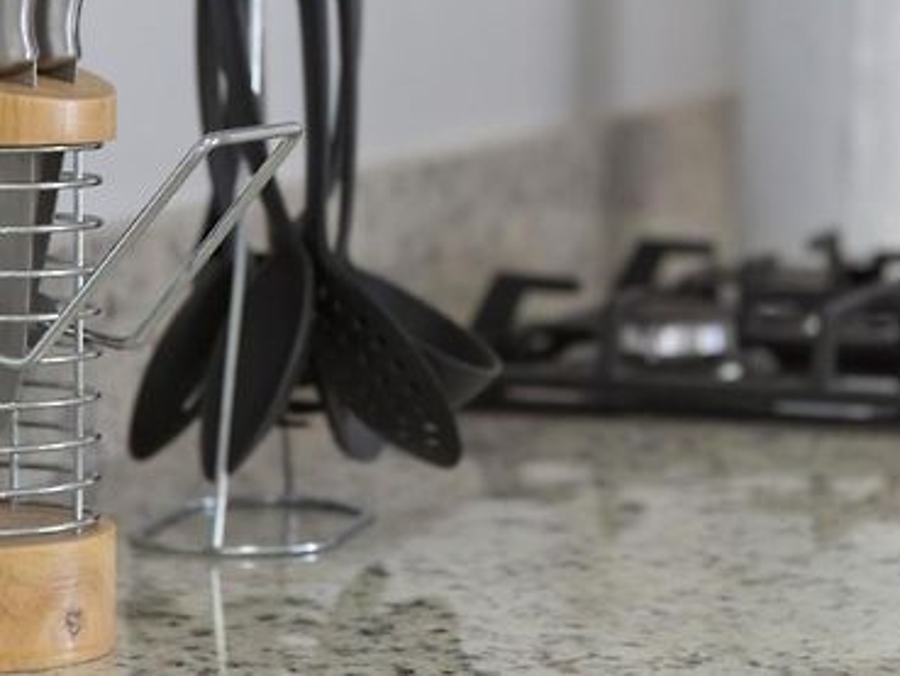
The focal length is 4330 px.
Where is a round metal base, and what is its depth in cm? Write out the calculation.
Location: (254, 528)
Edge pixels: (130, 538), (371, 521)
Apparent size = √((371 - 130)² + (538 - 521)²) = 242 px
Real size ≈ 10.7 cm
Distance from the camera = focal length × real size / apparent size = 4330 × 10.7 / 242 = 191.5 cm
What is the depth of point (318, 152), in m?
1.901
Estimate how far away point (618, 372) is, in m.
2.229
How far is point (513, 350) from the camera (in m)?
2.315
